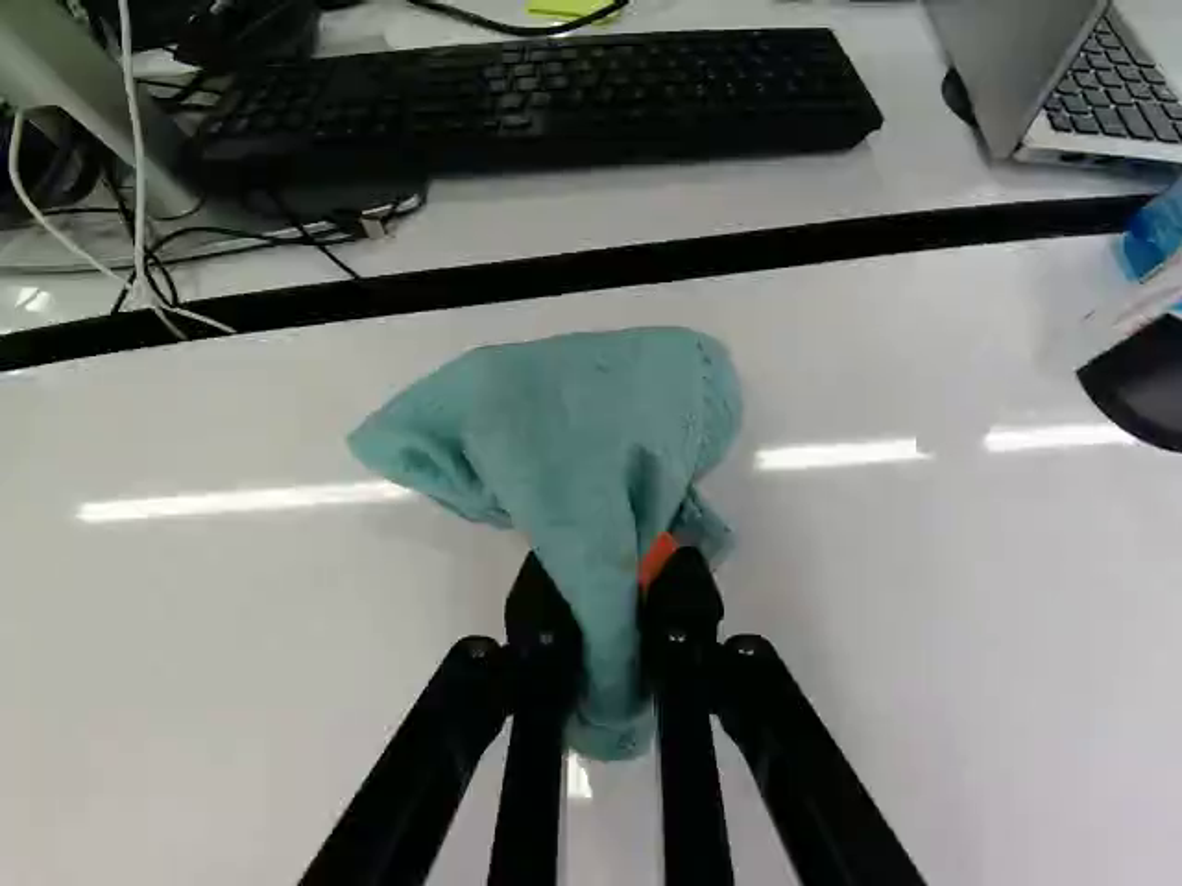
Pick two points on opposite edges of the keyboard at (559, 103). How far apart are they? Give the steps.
True span: about 43.0 cm
Edge pixels: (200, 127), (863, 83)
Span in pixels = sqrt((863 - 200)^2 + (127 - 83)^2) = 664 px
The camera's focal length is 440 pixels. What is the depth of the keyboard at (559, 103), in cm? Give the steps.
Depth = focal length * true span / span in pixels = 440 * 43.0 / 664 = 28.5 cm
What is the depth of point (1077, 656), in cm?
18.3
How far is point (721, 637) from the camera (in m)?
0.193
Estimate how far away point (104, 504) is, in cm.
23.3
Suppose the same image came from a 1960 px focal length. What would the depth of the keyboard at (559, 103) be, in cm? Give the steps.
Depth = focal length * true span / span in pixels = 1960 * 43.0 / 664 = 126.9 cm
